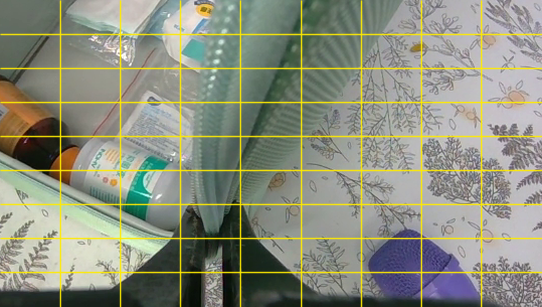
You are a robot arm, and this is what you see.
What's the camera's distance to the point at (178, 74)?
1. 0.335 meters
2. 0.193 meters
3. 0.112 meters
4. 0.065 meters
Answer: 1. 0.335 meters
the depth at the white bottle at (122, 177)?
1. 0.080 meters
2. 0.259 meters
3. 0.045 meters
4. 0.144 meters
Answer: 2. 0.259 meters
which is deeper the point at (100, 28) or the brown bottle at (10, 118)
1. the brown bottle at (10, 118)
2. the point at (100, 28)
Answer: 2. the point at (100, 28)
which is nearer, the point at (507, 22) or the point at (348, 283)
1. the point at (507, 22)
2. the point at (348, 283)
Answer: 2. the point at (348, 283)
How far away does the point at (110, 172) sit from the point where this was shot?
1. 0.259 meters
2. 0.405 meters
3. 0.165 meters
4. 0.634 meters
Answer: 1. 0.259 meters
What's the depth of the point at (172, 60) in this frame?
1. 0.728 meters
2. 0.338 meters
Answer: 2. 0.338 meters
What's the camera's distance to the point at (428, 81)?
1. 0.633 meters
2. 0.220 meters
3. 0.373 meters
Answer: 3. 0.373 meters
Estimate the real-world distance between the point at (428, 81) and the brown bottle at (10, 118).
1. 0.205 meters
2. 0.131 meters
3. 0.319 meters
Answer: 3. 0.319 meters
